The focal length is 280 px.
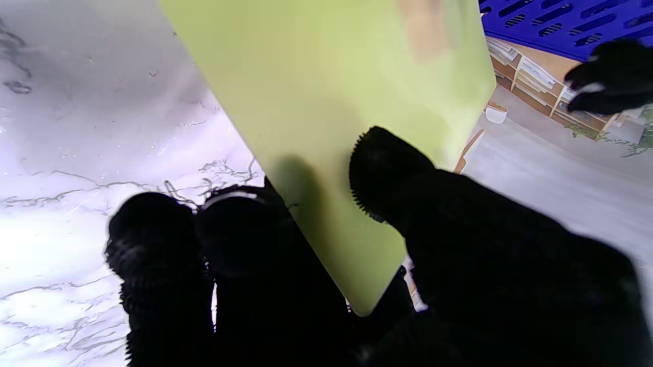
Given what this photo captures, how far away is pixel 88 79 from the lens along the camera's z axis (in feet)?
0.417

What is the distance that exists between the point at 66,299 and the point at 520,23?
589 millimetres

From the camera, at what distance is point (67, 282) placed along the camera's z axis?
0.554 feet

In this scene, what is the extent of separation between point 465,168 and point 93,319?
27.16 inches

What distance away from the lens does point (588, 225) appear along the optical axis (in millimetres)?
539

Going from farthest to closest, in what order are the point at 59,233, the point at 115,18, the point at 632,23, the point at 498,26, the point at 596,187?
the point at 596,187, the point at 498,26, the point at 632,23, the point at 59,233, the point at 115,18

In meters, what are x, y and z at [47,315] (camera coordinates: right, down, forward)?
(-0.169, 0.080, 0.170)

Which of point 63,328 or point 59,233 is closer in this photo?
point 59,233

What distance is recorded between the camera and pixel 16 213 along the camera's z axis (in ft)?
0.430

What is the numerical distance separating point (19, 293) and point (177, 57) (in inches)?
6.20

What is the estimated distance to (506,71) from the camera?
71.1 centimetres

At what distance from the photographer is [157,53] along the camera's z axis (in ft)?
0.474

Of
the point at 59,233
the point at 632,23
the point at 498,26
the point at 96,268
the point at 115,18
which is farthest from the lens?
the point at 498,26

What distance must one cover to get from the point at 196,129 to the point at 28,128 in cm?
8.2

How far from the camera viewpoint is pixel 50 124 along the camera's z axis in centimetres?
12.5

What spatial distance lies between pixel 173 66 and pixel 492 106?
74.3 centimetres

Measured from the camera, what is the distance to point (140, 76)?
5.67 inches

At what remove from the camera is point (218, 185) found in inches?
9.05

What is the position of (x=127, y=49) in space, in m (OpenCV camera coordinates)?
(-0.093, -0.066, 0.133)

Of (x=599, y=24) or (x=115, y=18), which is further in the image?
(x=599, y=24)

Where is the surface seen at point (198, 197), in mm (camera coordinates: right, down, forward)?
(-96, 8, 220)

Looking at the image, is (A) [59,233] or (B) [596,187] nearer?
(A) [59,233]

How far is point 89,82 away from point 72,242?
0.310 ft
